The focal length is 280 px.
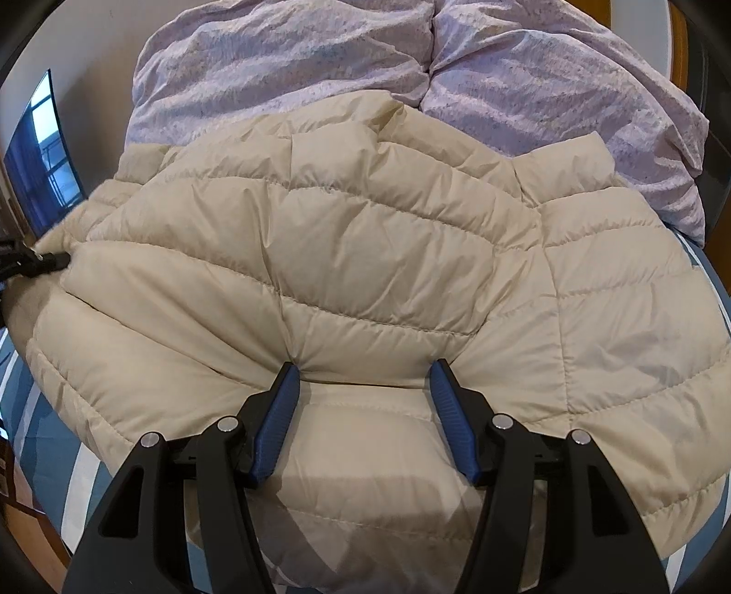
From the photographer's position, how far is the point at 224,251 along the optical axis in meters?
0.109

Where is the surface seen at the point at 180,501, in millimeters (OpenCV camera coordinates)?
(-52, 57, 51)

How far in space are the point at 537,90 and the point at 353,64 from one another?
0.251 metres

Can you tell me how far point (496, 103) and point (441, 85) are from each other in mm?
84

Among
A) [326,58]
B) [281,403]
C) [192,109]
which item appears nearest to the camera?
[281,403]

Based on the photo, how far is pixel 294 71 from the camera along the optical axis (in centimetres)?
30.8

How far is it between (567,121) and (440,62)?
19.7 cm

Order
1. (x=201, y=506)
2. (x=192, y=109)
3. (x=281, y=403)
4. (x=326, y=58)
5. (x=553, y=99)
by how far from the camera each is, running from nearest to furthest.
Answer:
(x=201, y=506) < (x=281, y=403) < (x=553, y=99) < (x=326, y=58) < (x=192, y=109)

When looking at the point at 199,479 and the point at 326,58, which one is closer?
the point at 199,479

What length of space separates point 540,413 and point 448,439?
0.154 ft

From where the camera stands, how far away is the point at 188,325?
0.100 m

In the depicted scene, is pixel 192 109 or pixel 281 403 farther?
pixel 192 109

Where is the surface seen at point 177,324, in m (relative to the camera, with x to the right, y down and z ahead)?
(-0.077, 0.011, 0.098)

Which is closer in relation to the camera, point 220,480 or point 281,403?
point 220,480

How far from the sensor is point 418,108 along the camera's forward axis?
1.131 ft

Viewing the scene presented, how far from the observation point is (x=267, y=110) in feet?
1.115

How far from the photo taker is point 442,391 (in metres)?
0.101

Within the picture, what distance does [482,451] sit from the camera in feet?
0.216

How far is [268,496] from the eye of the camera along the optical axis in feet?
0.215

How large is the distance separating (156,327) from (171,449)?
5.5 centimetres

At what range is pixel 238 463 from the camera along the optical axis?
0.061m

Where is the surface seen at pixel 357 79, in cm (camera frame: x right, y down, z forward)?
(-1.2, -30.4, 31.2)
